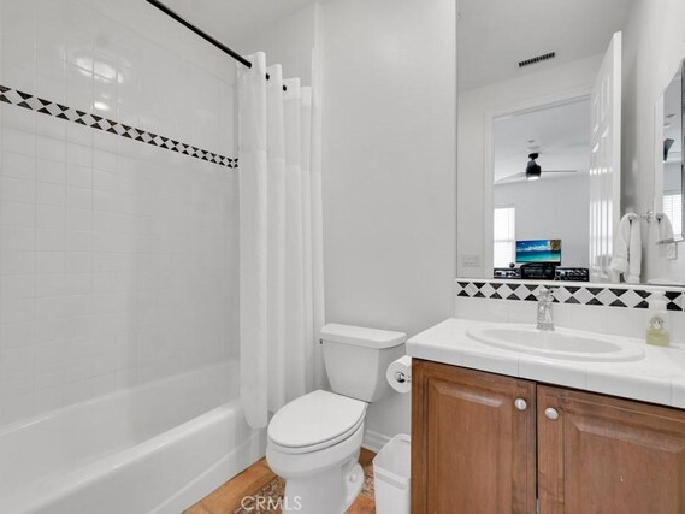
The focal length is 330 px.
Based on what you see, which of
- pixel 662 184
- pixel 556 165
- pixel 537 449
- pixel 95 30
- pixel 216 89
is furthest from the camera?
pixel 216 89

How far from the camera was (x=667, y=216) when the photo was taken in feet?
3.64

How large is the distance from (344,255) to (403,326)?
1.73 feet

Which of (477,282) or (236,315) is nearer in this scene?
(477,282)

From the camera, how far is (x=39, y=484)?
1.06 m

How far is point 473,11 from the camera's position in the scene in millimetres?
1560

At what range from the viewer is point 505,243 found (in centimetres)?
151

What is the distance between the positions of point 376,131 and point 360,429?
149cm

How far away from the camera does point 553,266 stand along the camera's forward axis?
4.59 feet

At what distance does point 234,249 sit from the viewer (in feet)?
7.89

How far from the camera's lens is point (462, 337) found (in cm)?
122

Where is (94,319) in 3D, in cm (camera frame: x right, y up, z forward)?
(-128, -32, 168)

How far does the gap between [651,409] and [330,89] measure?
1999 mm

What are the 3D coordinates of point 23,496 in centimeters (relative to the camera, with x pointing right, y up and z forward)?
(-98, -74, 101)

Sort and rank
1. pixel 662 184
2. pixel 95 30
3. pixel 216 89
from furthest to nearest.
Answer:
pixel 216 89 → pixel 95 30 → pixel 662 184

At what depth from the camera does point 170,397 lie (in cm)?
198

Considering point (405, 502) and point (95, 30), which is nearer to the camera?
point (405, 502)

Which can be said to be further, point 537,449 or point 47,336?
point 47,336

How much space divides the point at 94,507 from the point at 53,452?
59 cm

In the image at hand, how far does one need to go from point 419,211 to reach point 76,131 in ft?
5.76

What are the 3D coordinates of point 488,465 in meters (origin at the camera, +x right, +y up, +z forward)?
(0.44, -0.64, 1.00)

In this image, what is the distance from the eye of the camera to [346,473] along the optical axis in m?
1.55

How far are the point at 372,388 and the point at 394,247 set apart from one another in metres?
0.72
